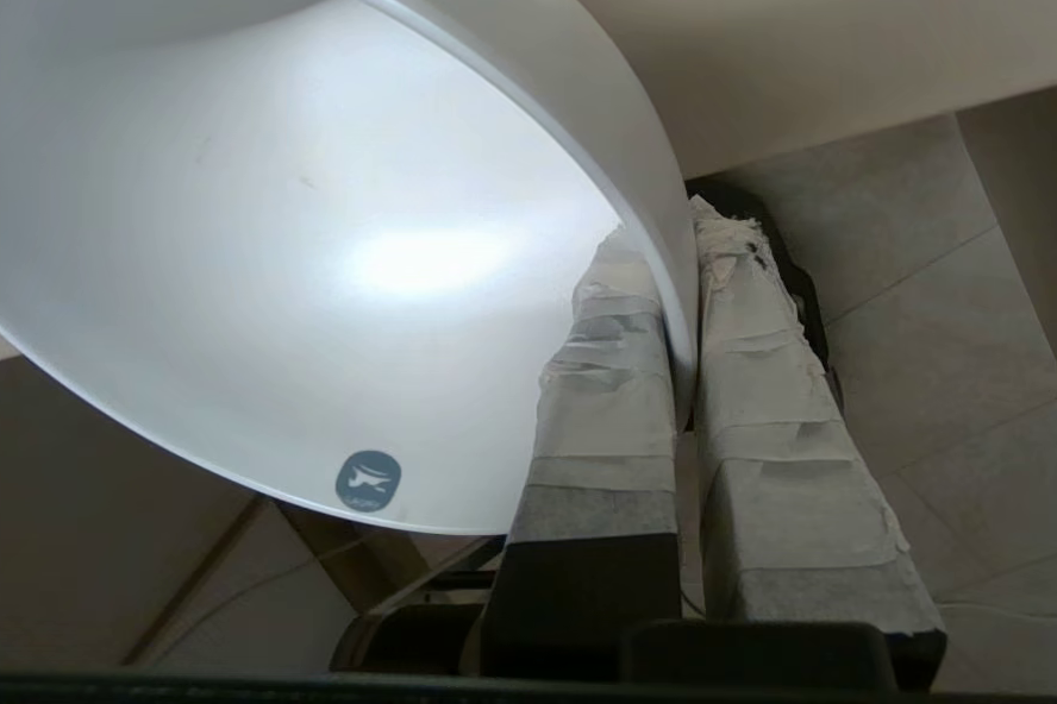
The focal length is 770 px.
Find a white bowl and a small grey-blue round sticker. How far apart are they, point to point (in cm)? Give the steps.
White bowl: pixel (263, 140), depth: about 14.2 cm
Small grey-blue round sticker: pixel (369, 473), depth: about 15.7 cm
Gap across the image: about 6.7 cm
Depth gap = 15.7 - 14.2 = 1.5 cm
Distance = sqrt(gap across the image^2 + depth gap^2) = sqrt(6.7^2 + 1.5^2) = 6.9 cm
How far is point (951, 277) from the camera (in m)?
1.219
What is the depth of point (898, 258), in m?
1.223
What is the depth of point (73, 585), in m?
1.110
